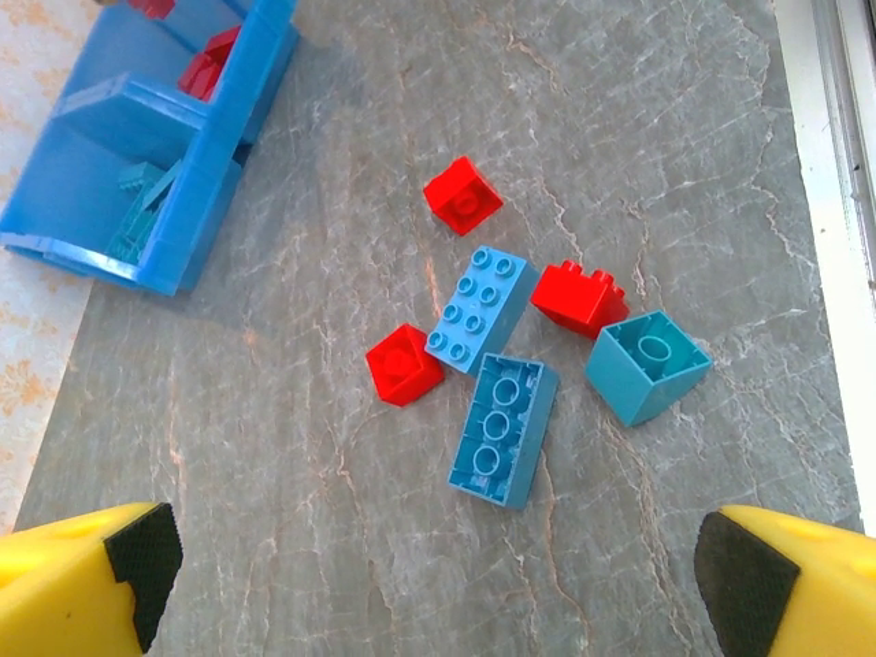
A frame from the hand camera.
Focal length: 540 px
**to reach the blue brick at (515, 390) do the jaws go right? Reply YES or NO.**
YES

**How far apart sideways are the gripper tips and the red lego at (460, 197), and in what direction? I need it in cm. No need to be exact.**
1 centimeter right

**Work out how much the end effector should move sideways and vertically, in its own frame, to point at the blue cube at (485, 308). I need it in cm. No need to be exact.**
2 centimeters right / 4 centimeters down

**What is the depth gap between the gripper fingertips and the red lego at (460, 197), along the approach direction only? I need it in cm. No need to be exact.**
23 centimeters

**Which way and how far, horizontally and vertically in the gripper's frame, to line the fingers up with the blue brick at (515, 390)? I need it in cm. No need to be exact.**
4 centimeters right / 6 centimeters down

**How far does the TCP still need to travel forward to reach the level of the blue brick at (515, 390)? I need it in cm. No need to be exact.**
15 centimeters

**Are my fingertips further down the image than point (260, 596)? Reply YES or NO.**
NO

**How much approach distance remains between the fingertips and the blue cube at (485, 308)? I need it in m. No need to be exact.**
0.18 meters

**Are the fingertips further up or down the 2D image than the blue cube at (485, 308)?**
down

